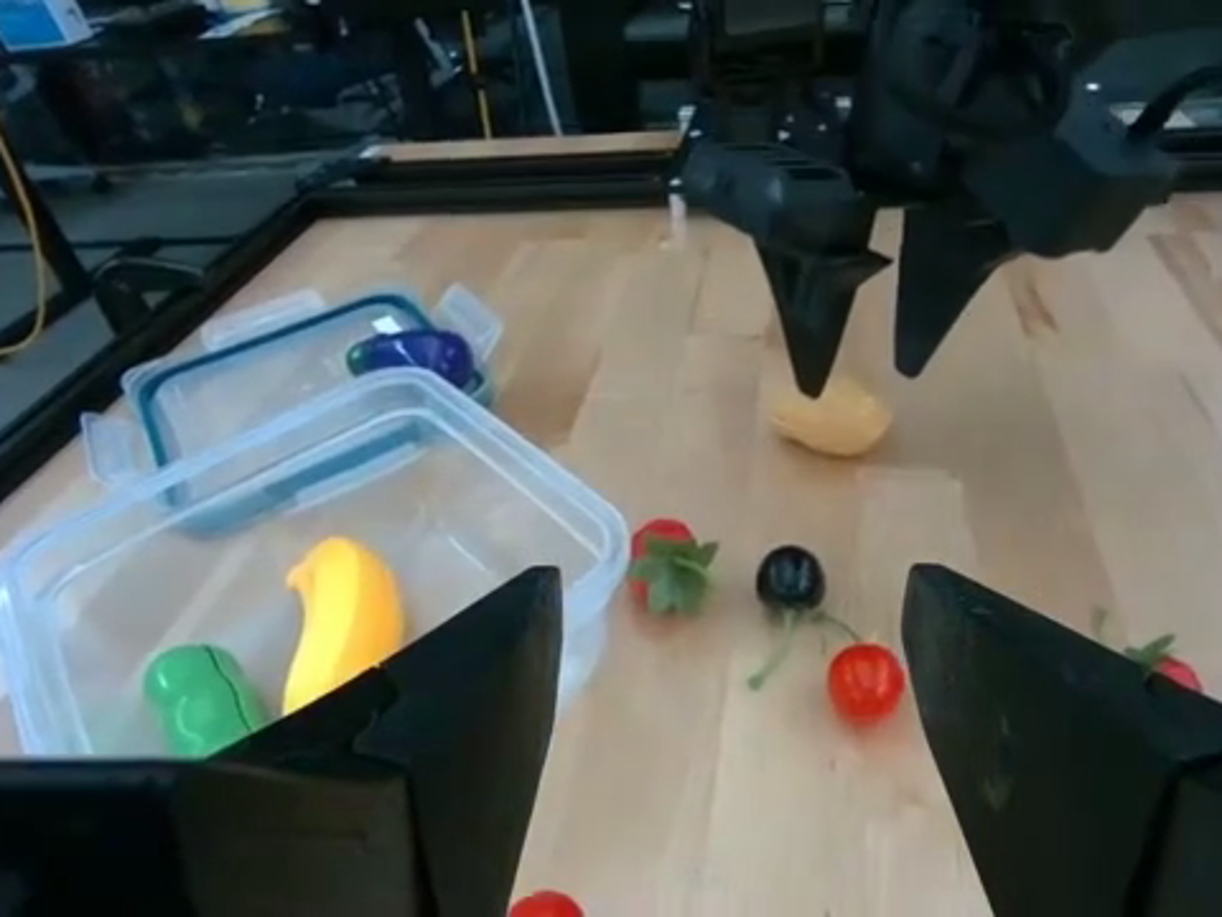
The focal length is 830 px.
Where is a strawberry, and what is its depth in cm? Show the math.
Pixel: (668, 574)
Edges: (669, 611), (676, 520)
Apparent size = sqrt((676 - 669)^2 + (611 - 520)^2) = 91 px
Physical size ≈ 3.5 cm
Depth = focal length * physical size / apparent size = 830 * 3.5 / 91 = 31.9 cm
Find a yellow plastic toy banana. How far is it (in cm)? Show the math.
Pixel: (339, 576)
Edges: (304, 626), (403, 630)
Apparent size = sqrt((403 - 304)^2 + (630 - 626)^2) = 99 px
Physical size ≈ 3.3 cm
Depth = focal length * physical size / apparent size = 830 * 3.3 / 99 = 27.7 cm
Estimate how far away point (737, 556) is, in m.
0.34
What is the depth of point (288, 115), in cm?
305.7
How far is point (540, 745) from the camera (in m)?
0.10
